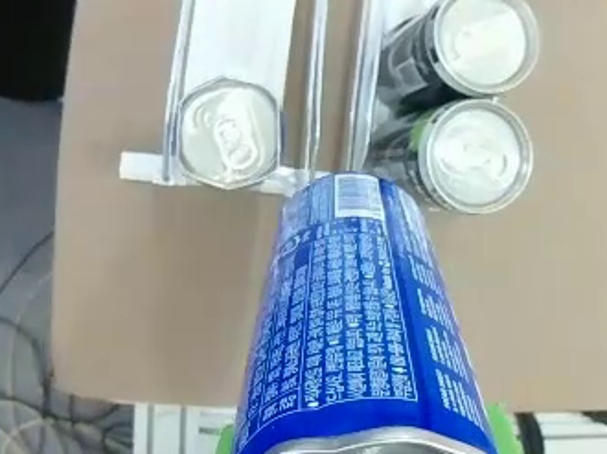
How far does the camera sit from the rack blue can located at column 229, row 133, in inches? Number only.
11.7
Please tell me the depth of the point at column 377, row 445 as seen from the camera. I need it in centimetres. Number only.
11.2
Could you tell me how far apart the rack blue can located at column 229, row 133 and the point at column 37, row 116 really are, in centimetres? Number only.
115.7
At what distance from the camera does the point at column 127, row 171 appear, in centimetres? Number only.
43.1
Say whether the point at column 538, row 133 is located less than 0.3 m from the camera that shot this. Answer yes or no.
no
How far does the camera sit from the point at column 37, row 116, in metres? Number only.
1.312
